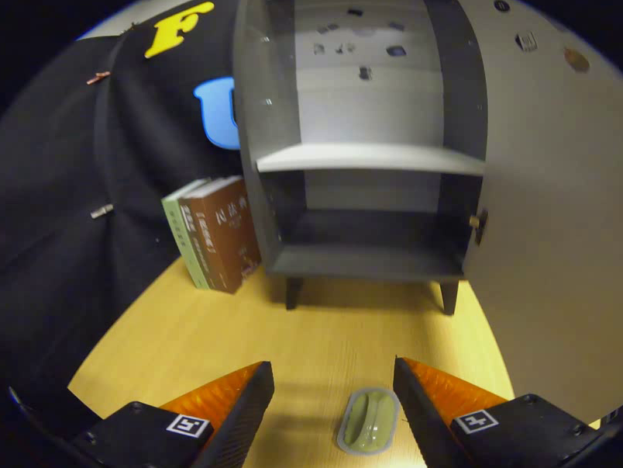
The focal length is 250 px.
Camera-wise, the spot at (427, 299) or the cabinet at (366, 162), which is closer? cabinet at (366, 162)
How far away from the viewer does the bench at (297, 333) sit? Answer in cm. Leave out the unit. 42
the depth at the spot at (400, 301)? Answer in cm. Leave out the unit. 46
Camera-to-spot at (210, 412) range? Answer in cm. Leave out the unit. 7
